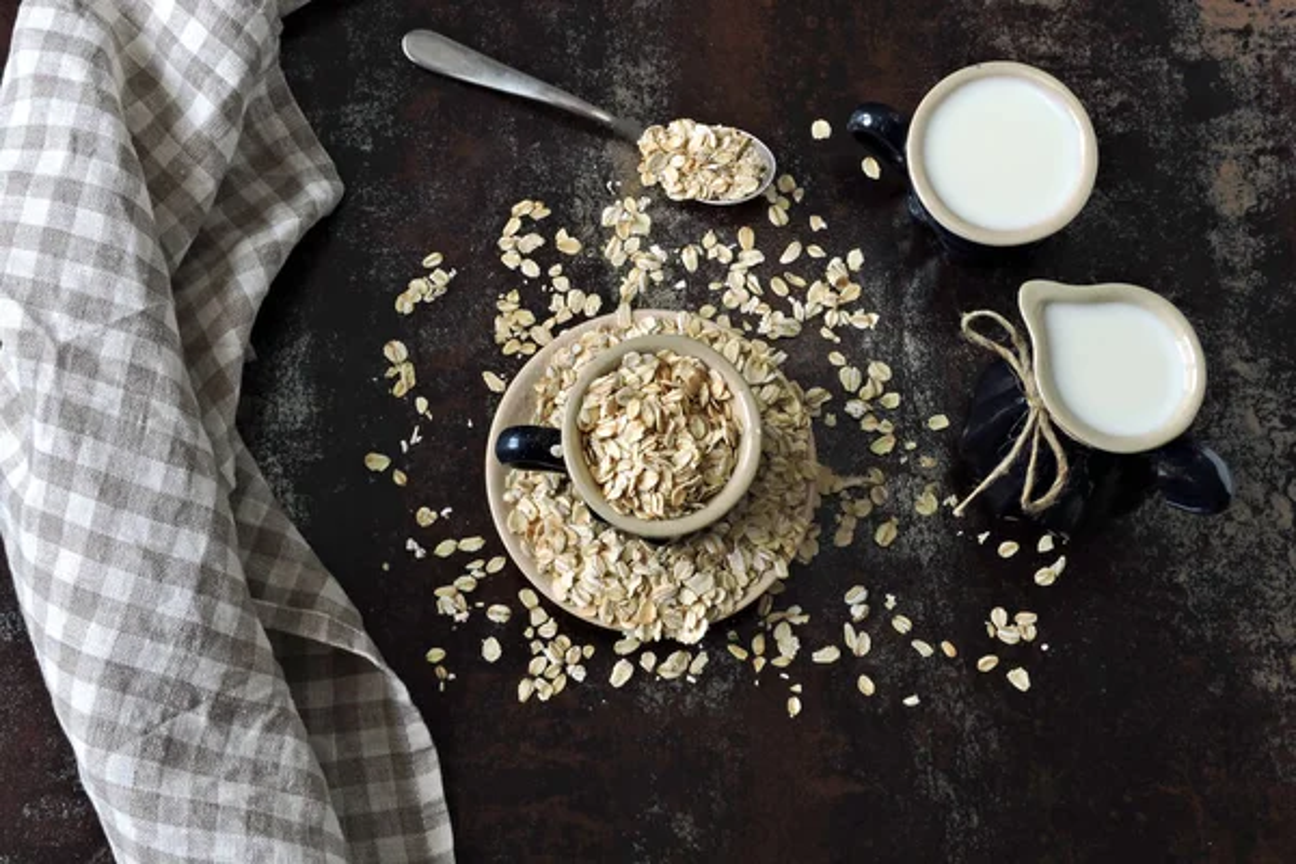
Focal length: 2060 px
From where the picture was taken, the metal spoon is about 75.9 cm away.
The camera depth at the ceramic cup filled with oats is 66.6 cm.
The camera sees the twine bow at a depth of 68.4 cm.
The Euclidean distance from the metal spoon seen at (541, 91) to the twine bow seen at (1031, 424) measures 22.0 cm.
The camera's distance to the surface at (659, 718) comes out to 70.8 cm.
